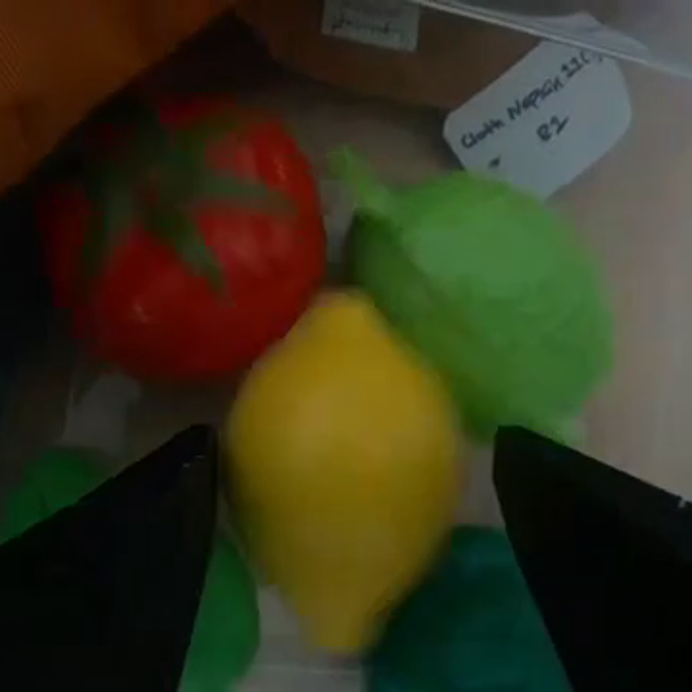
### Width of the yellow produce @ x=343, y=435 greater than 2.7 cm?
yes

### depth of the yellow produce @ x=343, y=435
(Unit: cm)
The camera is 10.8 cm from the yellow produce @ x=343, y=435.

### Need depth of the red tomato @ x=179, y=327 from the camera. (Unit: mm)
Maybe 109 mm.

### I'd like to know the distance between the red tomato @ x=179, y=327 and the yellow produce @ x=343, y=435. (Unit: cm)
About 3.4 cm, straight-line.

